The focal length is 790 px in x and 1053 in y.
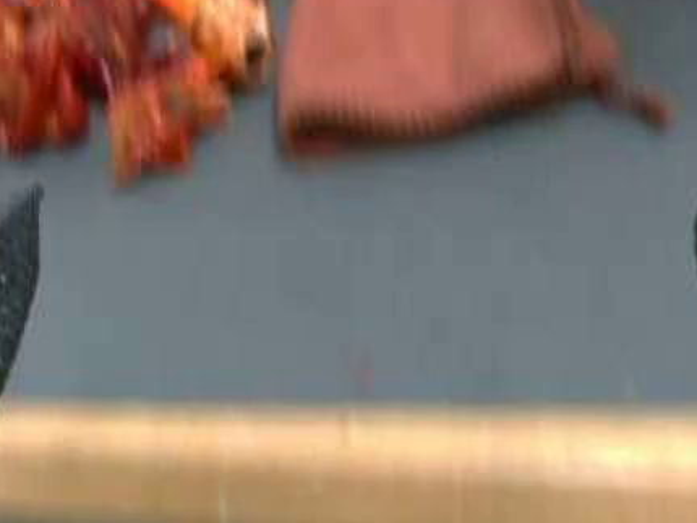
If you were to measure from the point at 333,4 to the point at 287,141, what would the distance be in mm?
75

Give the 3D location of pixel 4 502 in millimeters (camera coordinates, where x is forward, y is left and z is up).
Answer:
(221, 97, -51)

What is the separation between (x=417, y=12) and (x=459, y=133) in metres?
0.07

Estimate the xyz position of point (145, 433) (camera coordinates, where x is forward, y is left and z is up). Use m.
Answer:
(0.216, 0.056, -0.035)

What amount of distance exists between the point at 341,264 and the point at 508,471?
0.08 metres

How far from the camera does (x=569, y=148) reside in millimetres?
288

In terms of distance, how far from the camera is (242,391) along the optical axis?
0.22 meters

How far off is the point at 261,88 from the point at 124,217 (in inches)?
3.28

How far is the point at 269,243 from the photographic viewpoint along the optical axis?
26.8 cm

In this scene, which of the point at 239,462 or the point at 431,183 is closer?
the point at 239,462

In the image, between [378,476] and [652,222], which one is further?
[652,222]

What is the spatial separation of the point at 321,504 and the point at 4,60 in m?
0.23

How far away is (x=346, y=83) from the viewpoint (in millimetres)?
305

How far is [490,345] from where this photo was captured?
0.23m

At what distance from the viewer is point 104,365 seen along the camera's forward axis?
23.5 cm

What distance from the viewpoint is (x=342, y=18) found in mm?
344

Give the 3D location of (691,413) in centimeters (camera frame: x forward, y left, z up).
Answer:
(20.3, -8.3, -2.8)

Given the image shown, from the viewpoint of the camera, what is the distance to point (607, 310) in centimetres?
23.1

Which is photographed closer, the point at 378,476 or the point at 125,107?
the point at 378,476

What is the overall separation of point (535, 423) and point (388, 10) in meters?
0.19

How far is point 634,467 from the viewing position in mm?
192
